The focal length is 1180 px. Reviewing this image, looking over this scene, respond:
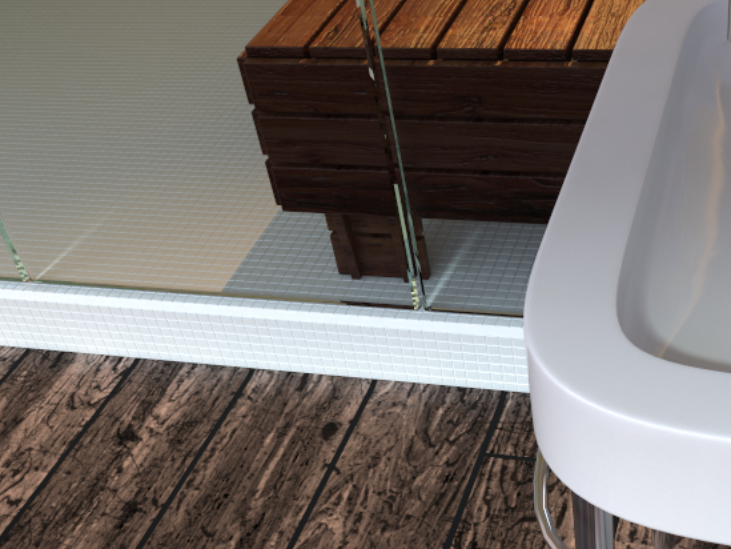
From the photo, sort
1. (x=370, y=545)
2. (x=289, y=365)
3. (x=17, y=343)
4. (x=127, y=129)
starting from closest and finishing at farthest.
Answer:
(x=370, y=545) < (x=127, y=129) < (x=289, y=365) < (x=17, y=343)

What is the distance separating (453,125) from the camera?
1550 mm

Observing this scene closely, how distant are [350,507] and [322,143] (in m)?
0.51

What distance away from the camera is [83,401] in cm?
195

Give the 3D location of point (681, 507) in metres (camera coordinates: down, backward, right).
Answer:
(0.12, -0.62, 0.17)

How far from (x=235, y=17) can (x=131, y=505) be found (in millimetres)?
712

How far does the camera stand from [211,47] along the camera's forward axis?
1.59 meters

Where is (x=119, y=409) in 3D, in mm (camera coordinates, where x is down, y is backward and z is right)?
(218, -1921, -394)

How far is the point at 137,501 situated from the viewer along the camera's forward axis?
174 centimetres

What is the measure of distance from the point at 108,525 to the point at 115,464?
5.1 inches

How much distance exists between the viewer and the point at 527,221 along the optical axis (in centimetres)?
161

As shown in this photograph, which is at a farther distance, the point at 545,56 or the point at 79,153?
the point at 79,153

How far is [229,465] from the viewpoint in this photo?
1.77 m

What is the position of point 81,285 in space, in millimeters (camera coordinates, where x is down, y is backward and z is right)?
(20, -2003, -470)

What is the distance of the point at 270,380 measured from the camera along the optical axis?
1924 millimetres

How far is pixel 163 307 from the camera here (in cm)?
193

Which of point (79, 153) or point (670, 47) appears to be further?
point (79, 153)

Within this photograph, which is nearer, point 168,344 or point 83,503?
point 83,503

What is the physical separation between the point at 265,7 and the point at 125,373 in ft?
2.44

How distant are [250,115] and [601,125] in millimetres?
863

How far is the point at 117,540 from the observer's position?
1.68 metres

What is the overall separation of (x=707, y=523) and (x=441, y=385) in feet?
4.05

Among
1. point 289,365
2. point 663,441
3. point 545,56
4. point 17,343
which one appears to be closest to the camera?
point 663,441
